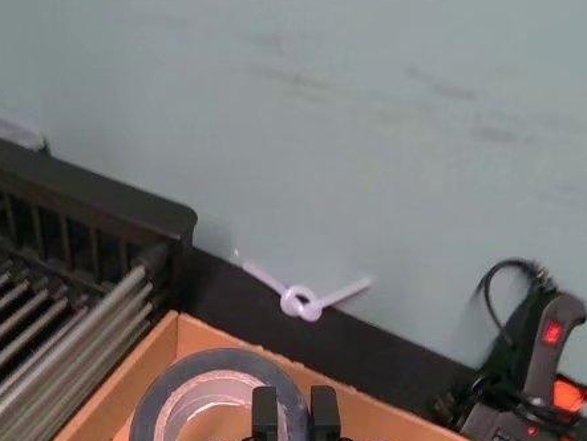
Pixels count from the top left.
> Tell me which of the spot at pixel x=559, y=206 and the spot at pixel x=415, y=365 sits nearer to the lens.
The spot at pixel x=559, y=206
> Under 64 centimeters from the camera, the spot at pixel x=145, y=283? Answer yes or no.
Yes
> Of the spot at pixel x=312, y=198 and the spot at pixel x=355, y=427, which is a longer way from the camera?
The spot at pixel x=312, y=198
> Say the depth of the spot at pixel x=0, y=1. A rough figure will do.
41 centimeters
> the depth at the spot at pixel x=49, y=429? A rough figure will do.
24 centimeters
